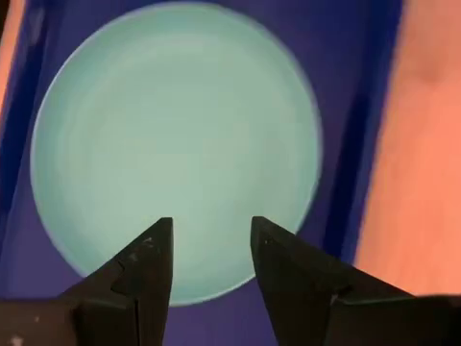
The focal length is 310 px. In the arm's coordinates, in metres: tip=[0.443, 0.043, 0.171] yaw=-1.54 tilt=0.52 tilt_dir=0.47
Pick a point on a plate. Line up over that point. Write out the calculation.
Plate: at (179, 125)
Going straight down, the gripper lands at: (248, 220)
Offset right in the image ~ -0.060 m
Offset up in the image ~ 0.087 m
Image right, in the arm's axes = (cos(yaw), sin(yaw)) = (cos(-1.54), sin(-1.54)) = (0.031, -1.000)
Image up, in the arm's axes = (-sin(yaw), cos(yaw)) = (1.000, 0.031)
Move = offset right * image right + offset up * image up = -0.060 * (0.031, -1.000) + 0.087 * (1.000, 0.031) = (0.085, 0.063) m
Target = tip + move = (0.443, 0.043) + (0.085, 0.063) = (0.528, 0.106) m
Length of the move = sqrt(0.085**2 + 0.063**2) = 0.106 m
Already lined up (within 0.02 m)? 0.106 >= 0.02, so no
